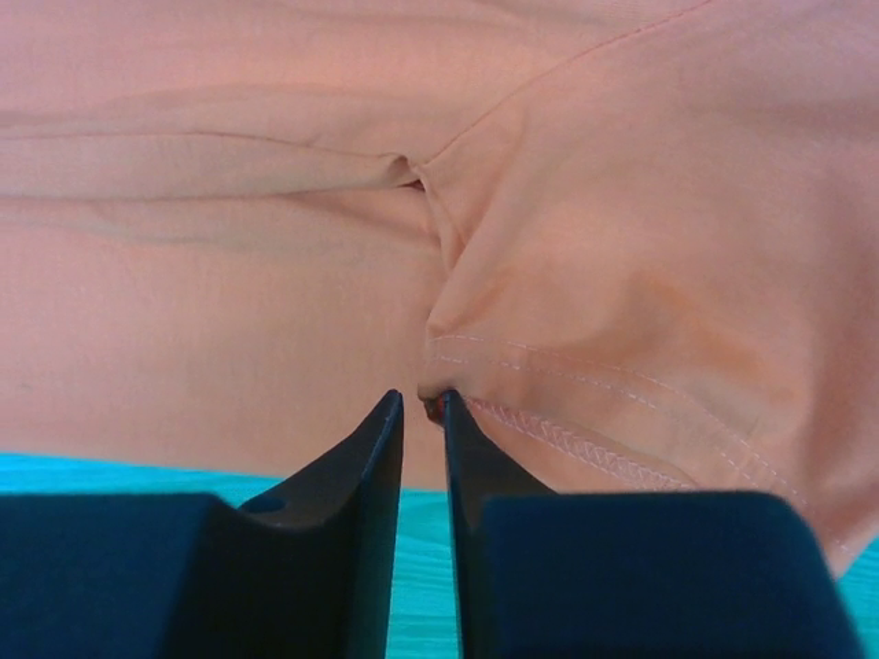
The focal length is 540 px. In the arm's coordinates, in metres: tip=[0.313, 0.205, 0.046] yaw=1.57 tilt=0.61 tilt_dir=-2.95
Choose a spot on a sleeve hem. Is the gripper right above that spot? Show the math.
Sleeve hem: at (578, 434)
Where the gripper would land: (432, 378)
Error right in the image ≈ 0.046 m
Error up in the image ≈ -0.018 m
Image right, in the arm's axes = (cos(yaw), sin(yaw)) = (cos(1.57), sin(1.57)) = (0.001, 1.000)
Image up, in the arm's axes = (-sin(yaw), cos(yaw)) = (-1.000, 0.001)
Move = error right × image right + error up × image up = 0.046 × (0.001, 1.000) + (-0.018) × (-1.000, 0.001) = (0.018, 0.046) m
New position = tip + move = (0.313, 0.205) + (0.018, 0.046) = (0.331, 0.251) m
Length of the move = √(0.018² + 0.046²) = 0.049 m
Lined up (within 0.02 m)? 0.049 ≥ 0.02, so no
